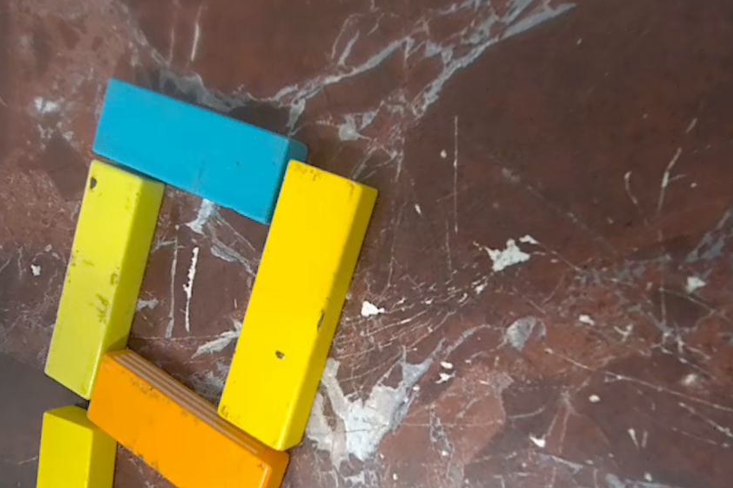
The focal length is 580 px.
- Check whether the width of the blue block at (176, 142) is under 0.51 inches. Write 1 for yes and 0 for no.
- 0
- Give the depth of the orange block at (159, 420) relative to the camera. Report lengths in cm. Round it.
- The orange block at (159, 420) sits about 23 centimeters away.
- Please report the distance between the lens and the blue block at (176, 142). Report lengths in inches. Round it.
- Close to 9 inches.
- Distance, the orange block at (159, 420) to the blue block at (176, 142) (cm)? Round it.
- Approximately 10 centimeters.
